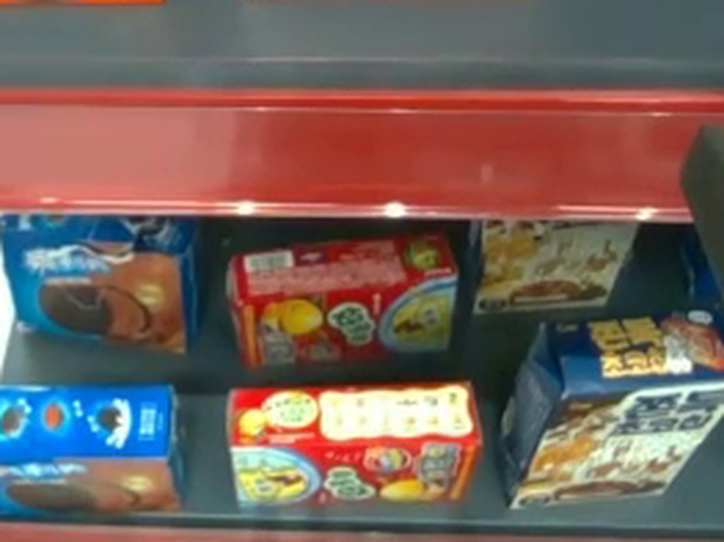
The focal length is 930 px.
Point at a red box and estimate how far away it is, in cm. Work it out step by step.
Pixel: (331, 441)
Edge pixels: (232, 446), (480, 442)
Size in pixels = sqrt((480 - 232)^2 + (446 - 442)^2) = 248 px
Actual size: about 14.0 cm
Depth = focal length * actual size / size in pixels = 930 * 14.0 / 248 = 52.5 cm
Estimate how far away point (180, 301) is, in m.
0.618
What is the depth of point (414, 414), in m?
0.528
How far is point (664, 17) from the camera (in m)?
0.282
